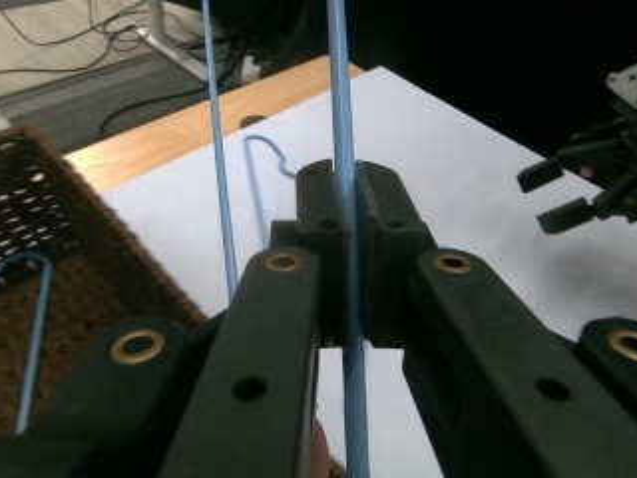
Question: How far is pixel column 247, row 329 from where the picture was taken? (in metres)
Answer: Around 0.06 metres.

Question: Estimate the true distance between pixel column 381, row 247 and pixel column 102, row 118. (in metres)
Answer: Around 1.74 metres.

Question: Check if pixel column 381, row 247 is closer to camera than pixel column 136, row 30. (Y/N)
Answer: Y.

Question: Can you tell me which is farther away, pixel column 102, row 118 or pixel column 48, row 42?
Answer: Pixel column 48, row 42.

